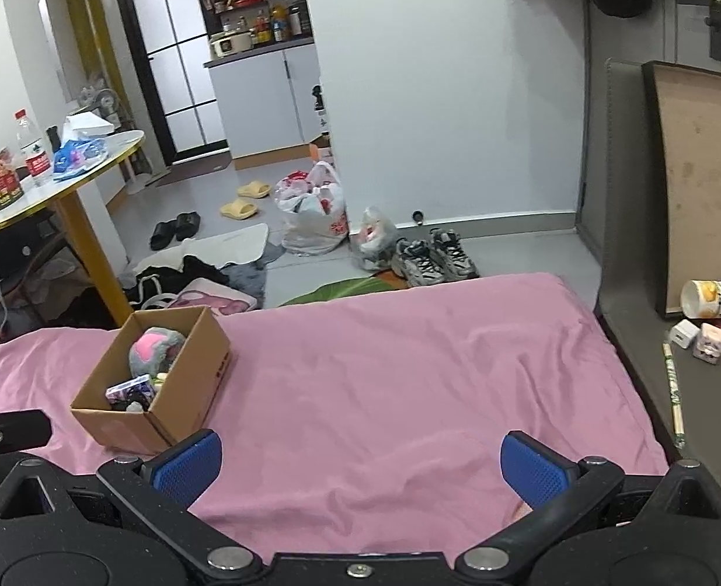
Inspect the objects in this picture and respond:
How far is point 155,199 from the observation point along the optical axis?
264.2 centimetres

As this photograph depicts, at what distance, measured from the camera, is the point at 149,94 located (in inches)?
109.52

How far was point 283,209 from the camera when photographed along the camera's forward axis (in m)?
1.619

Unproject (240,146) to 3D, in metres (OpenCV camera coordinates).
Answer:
(-0.773, -0.961, 2.642)

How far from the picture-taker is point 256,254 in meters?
1.778

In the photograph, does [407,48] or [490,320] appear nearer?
[490,320]

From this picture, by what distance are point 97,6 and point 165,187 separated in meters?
1.600

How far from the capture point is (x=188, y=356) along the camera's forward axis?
20.56 inches

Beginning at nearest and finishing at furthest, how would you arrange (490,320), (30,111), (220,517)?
(220,517) → (490,320) → (30,111)

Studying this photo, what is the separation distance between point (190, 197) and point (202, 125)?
0.838 metres

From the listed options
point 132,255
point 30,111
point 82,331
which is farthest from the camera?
point 132,255

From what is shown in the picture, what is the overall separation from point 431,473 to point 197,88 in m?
3.212

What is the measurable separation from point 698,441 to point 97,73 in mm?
3697

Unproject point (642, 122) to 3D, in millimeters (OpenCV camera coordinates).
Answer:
(437, -277, 539)

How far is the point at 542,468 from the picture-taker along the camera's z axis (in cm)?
10.0

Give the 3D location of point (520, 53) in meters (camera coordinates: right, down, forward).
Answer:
(0.532, -0.818, 1.238)

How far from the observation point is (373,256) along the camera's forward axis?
59.38 inches

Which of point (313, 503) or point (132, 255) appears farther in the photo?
point (132, 255)

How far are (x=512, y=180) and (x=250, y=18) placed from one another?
2.139 meters

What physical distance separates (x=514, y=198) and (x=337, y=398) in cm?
130.3

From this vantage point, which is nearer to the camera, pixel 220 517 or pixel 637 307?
pixel 220 517

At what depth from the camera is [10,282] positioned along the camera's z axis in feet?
3.811

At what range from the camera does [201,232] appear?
2079 millimetres
